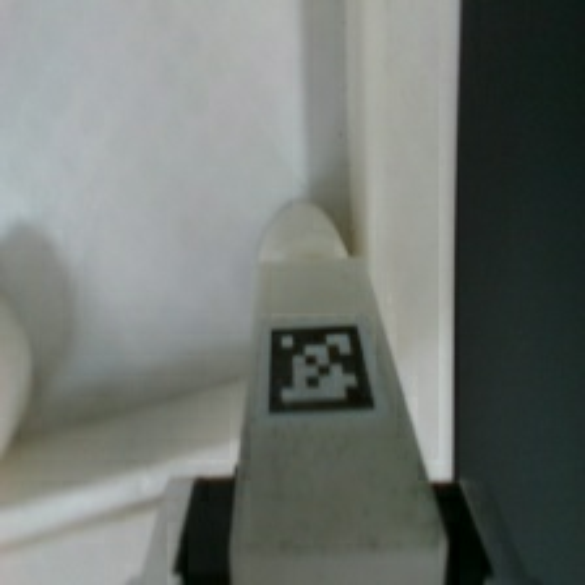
<question>how far is it the spot at pixel (466, 275) to the spot at pixel (366, 165)
I need it in cm. No need to be exact. Answer in a sentence.</question>
<answer>The real-world distance between the spot at pixel (466, 275) and the spot at pixel (366, 165) is approximately 6 cm.</answer>
<question>Where along the depth axis is the spot at pixel (366, 165), counting from the camera in cm? No need to be exact. Answer in a sentence.</question>
<answer>The range from the camera to the spot at pixel (366, 165) is 12 cm.</answer>
<question>Please give distance of the spot at pixel (223, 236) from the spot at pixel (50, 440). I need it in cm. No need to be exact. Answer in a sentence.</question>
<answer>Measured in 3D, the distance from the spot at pixel (223, 236) to the spot at pixel (50, 440) is 8 cm.</answer>
<question>I wonder if the spot at pixel (291, 87) is further away from the camera than the spot at pixel (361, 45). Write 1 for yes and 0 for no.</question>
<answer>1</answer>
<question>please estimate depth for the spot at pixel (223, 236)
I need it in cm. No need to be exact. Answer in a sentence.</question>
<answer>The spot at pixel (223, 236) lies at roughly 15 cm from the camera.</answer>
